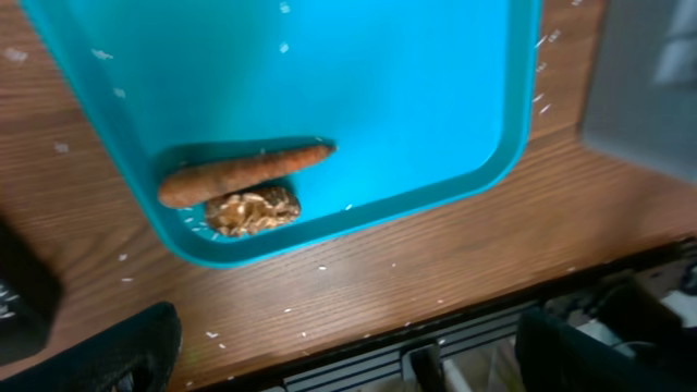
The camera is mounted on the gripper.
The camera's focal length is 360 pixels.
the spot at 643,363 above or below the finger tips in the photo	below
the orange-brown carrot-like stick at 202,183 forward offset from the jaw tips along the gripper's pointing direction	5.7 inches
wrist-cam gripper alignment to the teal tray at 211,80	3.5 inches left / 1.6 inches up
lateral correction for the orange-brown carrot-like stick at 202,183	left
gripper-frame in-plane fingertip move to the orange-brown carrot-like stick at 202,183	3.9 inches left / 0.9 inches down
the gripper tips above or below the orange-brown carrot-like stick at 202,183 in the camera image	below
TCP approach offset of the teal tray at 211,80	6.7 inches
